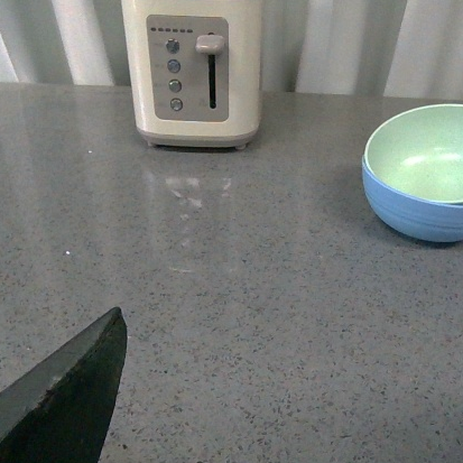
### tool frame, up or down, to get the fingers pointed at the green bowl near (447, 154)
Go down.

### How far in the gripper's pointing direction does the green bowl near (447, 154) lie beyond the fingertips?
Something like 0.340 m.

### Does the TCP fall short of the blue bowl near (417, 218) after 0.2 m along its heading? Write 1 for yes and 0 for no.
1

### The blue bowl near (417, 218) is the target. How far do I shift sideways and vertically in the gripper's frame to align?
The gripper should go 0.113 m to the right and 0.102 m down.

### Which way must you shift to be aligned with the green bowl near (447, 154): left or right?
My answer: right.

